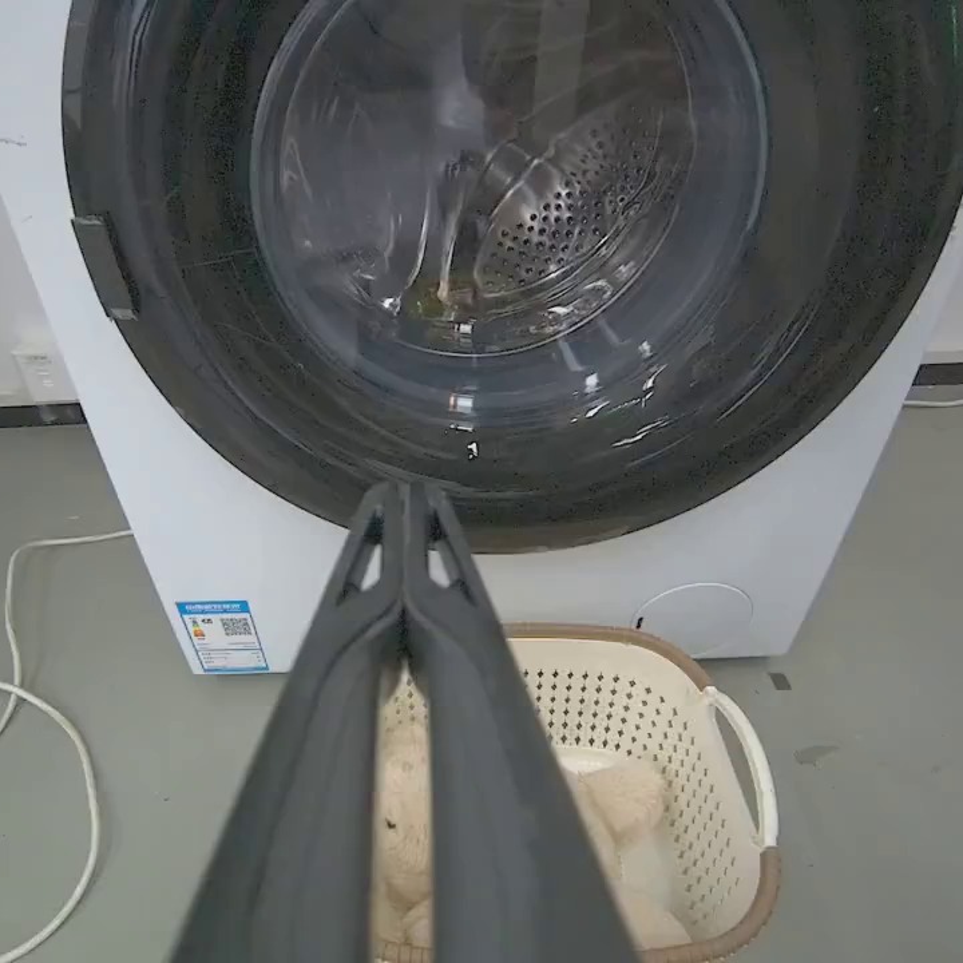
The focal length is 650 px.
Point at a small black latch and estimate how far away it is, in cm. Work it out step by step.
Location: (115, 292)
Opposite edges: (85, 215), (127, 319)
Size in the image = sqrt((127 - 85)^2 + (319 - 215)^2) = 112 px
Actual size: about 6.2 cm
Depth = focal length * actual size / size in the image = 650 * 6.2 / 112 = 36.0 cm
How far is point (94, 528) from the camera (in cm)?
91.4
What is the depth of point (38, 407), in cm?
112.6
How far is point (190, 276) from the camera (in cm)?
39.7
